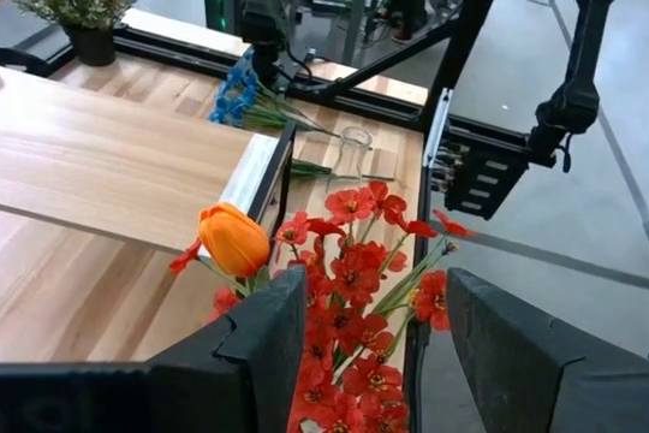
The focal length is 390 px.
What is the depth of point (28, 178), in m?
0.39
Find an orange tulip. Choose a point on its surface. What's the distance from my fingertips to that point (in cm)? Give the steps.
Where the fingertips would meet: pixel (382, 287), depth ≈ 11.0 cm
Orange tulip: pixel (232, 238), depth ≈ 20.9 cm
Forward = object depth − fingertip depth = 20.9 − 11.0 = 9.9 cm
Right of the fingertips ≈ -7.1 cm
Down from the fingertips ≈ -0.9 cm
Total distance = √(forward² + right² + down²) = √(9.9² + (-7.1)² + (-0.9)²) = 12.2 cm
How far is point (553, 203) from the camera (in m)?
2.02
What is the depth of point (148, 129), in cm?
46.8
